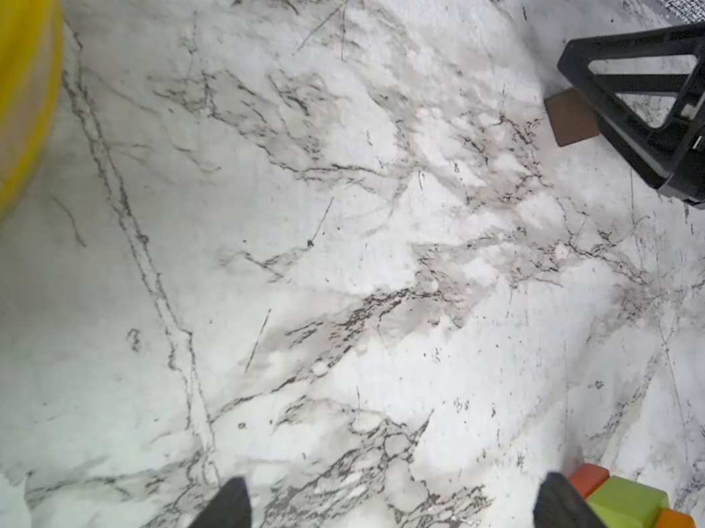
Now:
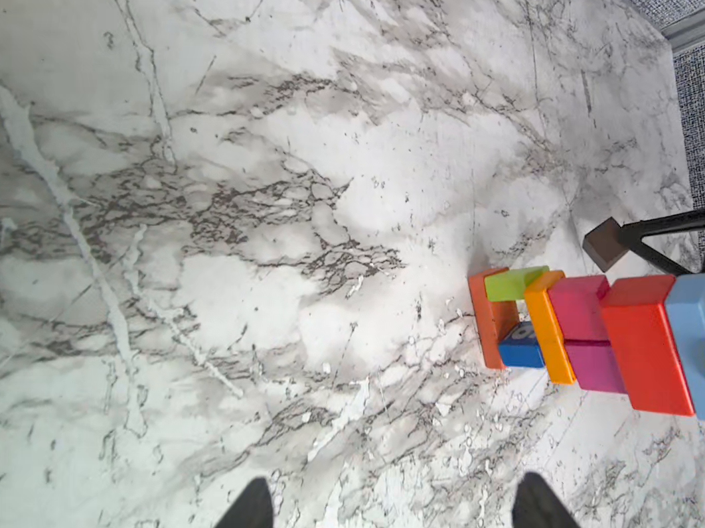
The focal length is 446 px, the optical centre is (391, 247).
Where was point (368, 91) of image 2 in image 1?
[451, 286]
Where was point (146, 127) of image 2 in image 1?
[182, 446]
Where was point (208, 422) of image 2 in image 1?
out of view
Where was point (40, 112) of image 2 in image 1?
[41, 483]
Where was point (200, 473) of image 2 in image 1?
out of view
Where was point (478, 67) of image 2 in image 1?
[572, 205]
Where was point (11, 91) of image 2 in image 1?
[0, 468]
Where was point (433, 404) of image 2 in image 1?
out of view
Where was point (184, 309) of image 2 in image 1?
out of view
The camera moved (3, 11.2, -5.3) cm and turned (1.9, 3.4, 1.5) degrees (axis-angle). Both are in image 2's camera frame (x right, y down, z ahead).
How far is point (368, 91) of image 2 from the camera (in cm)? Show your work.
Same point in image 1: (451, 286)
Lens distortion: small, but non-square pixels can throw off triangulation
Depth ≈ 26.8 cm
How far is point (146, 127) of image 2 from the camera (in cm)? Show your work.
Same point in image 1: (182, 446)
Lens distortion: small, but non-square pixels can throw off triangulation
Depth ≈ 18.6 cm
